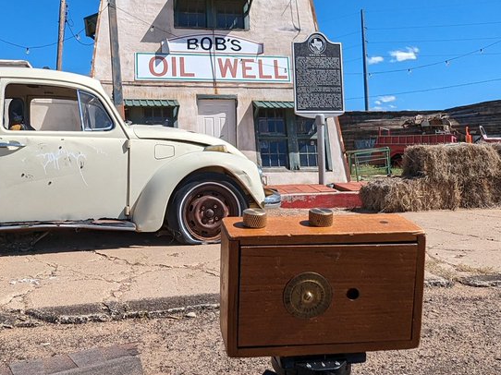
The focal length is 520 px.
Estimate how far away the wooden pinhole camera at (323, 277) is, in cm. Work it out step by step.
Opposite edges: (220, 285), (423, 285)
Actual size ≈ 33.4 cm
Size in the image = 423 − 220 = 203 px
Distance from the camera = focal length × actual size / size in the image = 520 × 33.4 / 203 = 85.6 cm
